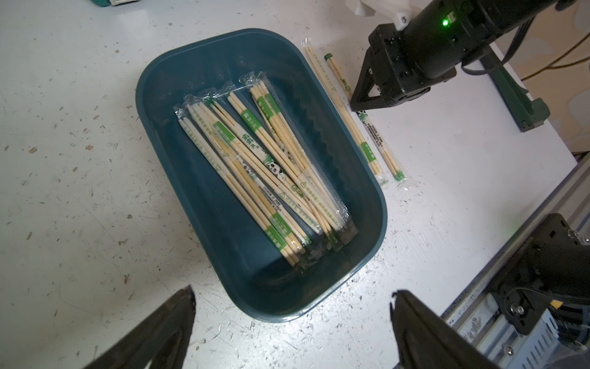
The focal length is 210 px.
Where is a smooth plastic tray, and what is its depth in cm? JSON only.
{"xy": [273, 294], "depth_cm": 20.3}
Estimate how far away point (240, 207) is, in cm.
23.1
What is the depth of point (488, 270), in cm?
29.1
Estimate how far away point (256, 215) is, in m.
0.230
